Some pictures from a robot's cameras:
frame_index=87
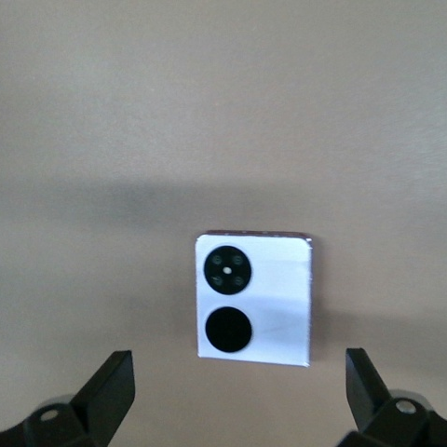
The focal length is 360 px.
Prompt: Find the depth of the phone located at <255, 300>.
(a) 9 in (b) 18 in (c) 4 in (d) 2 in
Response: a

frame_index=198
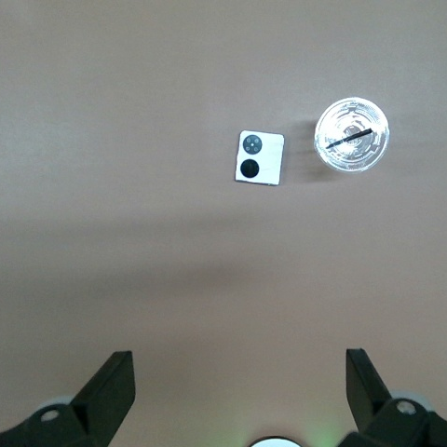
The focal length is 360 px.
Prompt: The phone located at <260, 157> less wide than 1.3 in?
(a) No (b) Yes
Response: a

